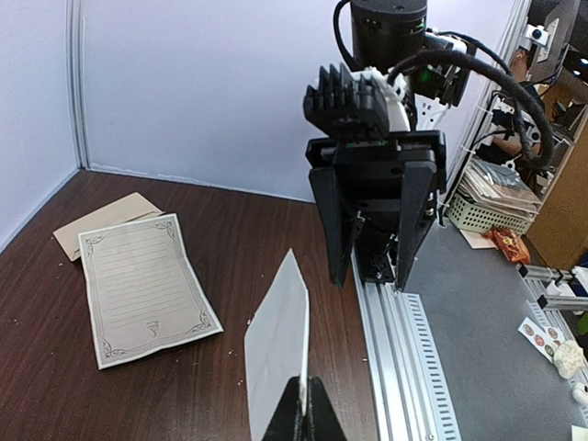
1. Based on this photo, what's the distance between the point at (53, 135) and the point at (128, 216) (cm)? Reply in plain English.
Estimated: 31.5 cm.
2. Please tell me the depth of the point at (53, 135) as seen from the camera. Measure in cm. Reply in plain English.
The depth is 56.0 cm.
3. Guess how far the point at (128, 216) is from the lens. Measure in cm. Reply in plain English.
The point at (128, 216) sits about 57.1 cm away.
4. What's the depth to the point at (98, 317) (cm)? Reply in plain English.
The depth is 38.1 cm.
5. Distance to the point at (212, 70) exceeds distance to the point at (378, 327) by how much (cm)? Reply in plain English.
It's 12.1 cm deeper.
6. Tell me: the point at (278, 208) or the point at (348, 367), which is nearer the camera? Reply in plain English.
The point at (348, 367) is closest.
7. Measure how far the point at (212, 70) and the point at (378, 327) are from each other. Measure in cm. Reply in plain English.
It comes to 61.9 cm.
